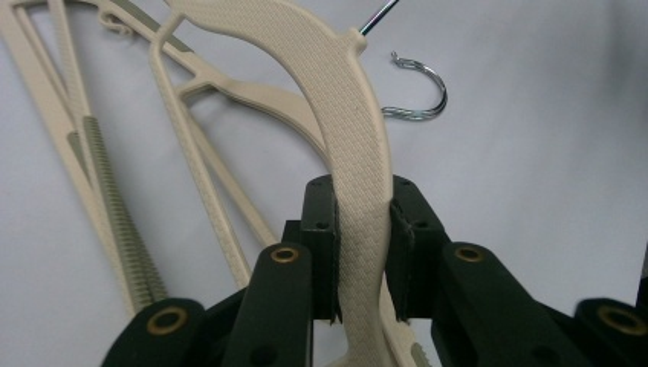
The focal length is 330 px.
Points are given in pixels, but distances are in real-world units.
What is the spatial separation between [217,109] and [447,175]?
0.135 m

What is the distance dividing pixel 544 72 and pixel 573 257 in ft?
0.439

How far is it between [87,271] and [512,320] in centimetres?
16.3

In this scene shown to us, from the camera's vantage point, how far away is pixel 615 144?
202mm

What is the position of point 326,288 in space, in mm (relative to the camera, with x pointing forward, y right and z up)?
(74, 1, -24)

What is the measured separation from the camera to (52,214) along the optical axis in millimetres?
155

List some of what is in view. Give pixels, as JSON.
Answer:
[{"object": "cream hanger", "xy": [347, 115]}]

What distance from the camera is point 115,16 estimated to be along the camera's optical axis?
218 millimetres

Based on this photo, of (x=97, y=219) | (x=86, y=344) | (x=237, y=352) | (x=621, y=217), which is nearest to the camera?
(x=237, y=352)

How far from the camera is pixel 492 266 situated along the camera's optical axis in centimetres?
6.4

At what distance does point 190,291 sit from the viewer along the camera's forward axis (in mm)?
144

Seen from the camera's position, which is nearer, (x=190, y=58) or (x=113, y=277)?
(x=113, y=277)

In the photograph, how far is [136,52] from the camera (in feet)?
0.681

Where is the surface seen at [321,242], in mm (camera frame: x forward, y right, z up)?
(74, 0, -13)

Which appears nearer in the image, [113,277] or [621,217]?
[113,277]

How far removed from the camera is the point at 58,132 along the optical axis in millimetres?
172

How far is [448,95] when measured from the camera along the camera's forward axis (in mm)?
211

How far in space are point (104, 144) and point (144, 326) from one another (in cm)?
15.4
